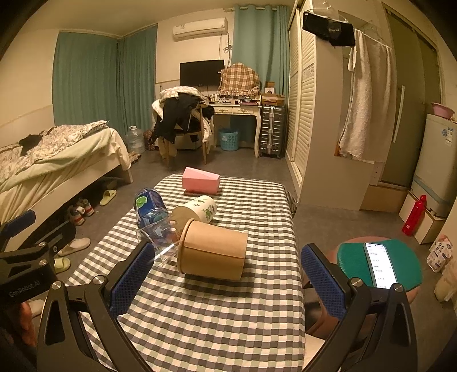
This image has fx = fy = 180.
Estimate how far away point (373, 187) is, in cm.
110.6
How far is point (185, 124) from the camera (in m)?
1.495
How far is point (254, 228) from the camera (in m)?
0.350
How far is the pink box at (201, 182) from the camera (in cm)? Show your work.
Real size ≈ 10.0 cm
Edges: (182, 178), (219, 186)
Size in pixels = √((219 − 182)² + (186 − 178)²) = 38 px
Depth = focal length × real size / size in pixels = 180 × 10.0 / 38 = 47.4 cm
